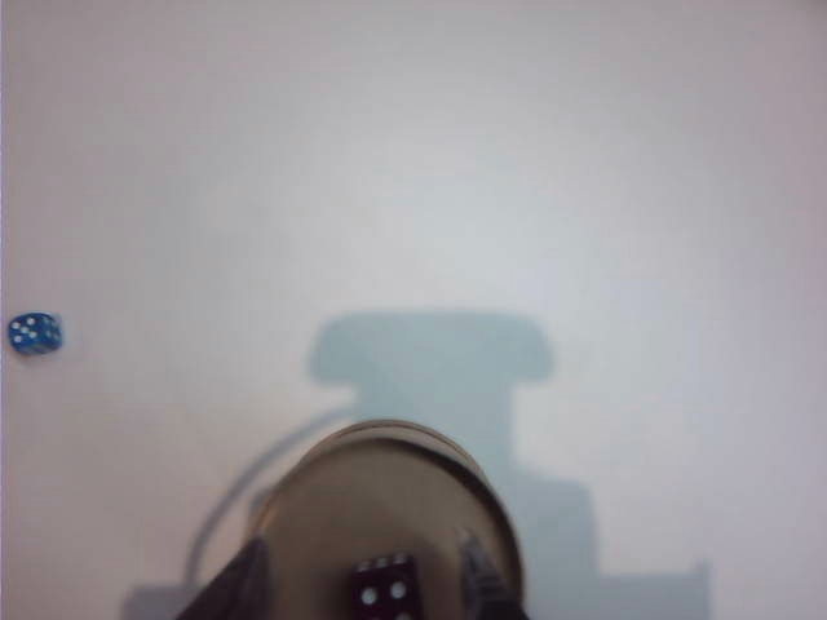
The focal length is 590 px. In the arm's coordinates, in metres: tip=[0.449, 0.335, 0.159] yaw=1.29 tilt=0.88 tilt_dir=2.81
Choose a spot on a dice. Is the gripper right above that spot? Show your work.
Dice: at (35, 335)
Where the gripper would land: (369, 532)
Error right in the picture ≈ -0.119 m
Error up in the picture ≈ 0.058 m
Picture right, in the arm's axes = (cos(yaw), sin(yaw)) = (cos(1.29), sin(1.29)) = (0.277, 0.961)
Picture up, in the arm's axes = (-sin(yaw), cos(yaw)) = (-0.961, 0.277)
Move = error right · picture right + error up · picture up = -0.119 · (0.277, 0.961) + 0.058 · (-0.961, 0.277) = (-0.089, -0.098) m
Target = tip + move = (0.449, 0.335) + (-0.089, -0.098) = (0.360, 0.237) m
Distance to move = √((-0.089)² + (-0.098)²) = 0.132 m
Lined up (within 0.02 m)? 0.132 ≥ 0.02, so no
